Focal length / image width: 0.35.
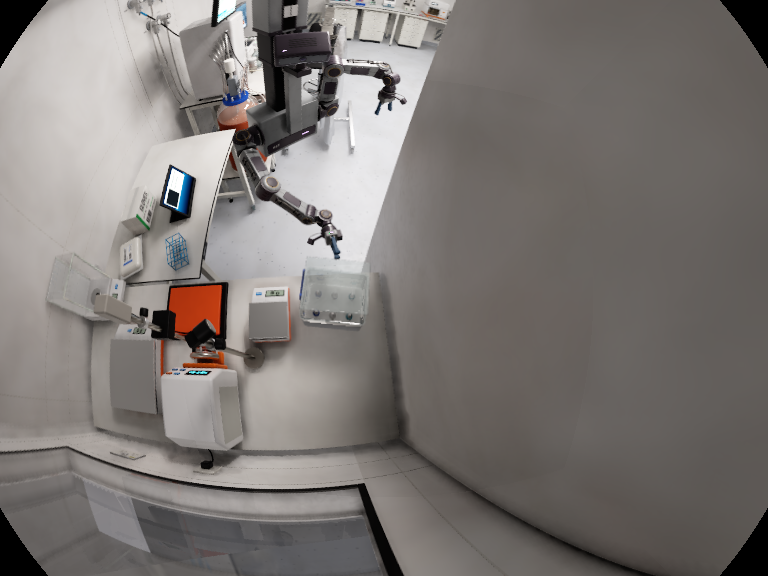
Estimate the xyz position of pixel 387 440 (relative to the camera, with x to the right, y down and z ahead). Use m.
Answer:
(0.016, 0.698, 1.084)

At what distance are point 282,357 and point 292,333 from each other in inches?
4.31

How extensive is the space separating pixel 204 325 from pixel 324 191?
216.7 cm

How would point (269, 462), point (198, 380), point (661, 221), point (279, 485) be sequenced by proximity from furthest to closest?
point (269, 462) > point (198, 380) > point (279, 485) > point (661, 221)

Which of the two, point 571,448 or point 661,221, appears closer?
point 661,221

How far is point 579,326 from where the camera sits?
251 mm

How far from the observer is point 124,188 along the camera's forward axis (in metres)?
1.06

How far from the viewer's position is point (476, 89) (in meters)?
0.39

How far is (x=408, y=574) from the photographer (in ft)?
0.73

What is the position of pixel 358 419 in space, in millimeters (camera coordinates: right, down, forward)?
(-104, 534, 990)

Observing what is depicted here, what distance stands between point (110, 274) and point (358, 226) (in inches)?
77.75

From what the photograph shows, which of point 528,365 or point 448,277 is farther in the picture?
point 448,277

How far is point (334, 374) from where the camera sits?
1034 mm

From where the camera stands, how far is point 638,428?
153 mm

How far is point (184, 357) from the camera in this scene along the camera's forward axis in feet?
2.98

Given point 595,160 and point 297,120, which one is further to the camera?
point 297,120

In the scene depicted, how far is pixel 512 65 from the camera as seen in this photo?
28.0 cm

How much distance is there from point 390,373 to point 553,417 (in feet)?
2.77

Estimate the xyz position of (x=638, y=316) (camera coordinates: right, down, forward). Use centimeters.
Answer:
(24.6, 2.8, 17.3)

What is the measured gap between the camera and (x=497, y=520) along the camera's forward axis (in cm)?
32.2

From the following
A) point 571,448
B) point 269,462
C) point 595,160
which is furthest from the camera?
point 269,462

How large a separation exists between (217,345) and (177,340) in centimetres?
61.8

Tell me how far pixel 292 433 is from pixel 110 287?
117.2 centimetres
